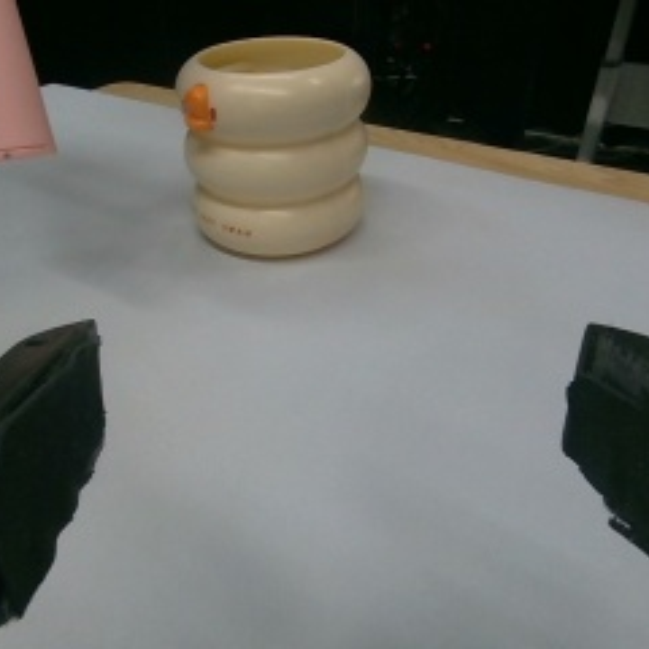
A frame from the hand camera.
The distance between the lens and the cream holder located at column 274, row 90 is 27.2 centimeters.
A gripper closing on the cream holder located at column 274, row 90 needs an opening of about 9.6 centimeters.
